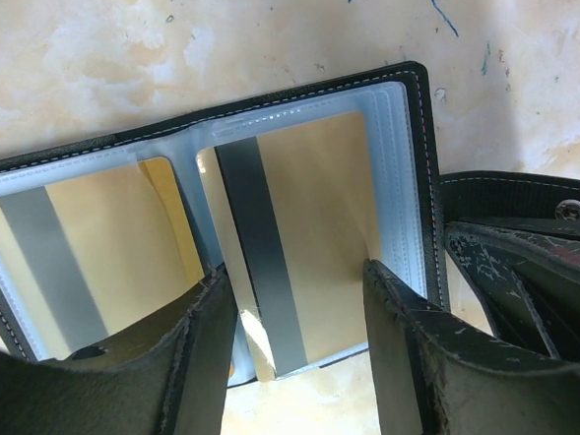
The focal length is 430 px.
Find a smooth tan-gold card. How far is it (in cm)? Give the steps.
Pixel: (91, 235)
Endpoints: (13, 284), (183, 207)
Size in pixels = √((183 − 13)² + (284 − 207)²) = 187 px
Real size ≈ 5.5 cm
Depth = focal length × real size ÷ size in pixels = 430 × 5.5 ÷ 187 = 12.6 cm
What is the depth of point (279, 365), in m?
0.155
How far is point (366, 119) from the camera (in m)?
0.138
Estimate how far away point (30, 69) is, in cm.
12.6
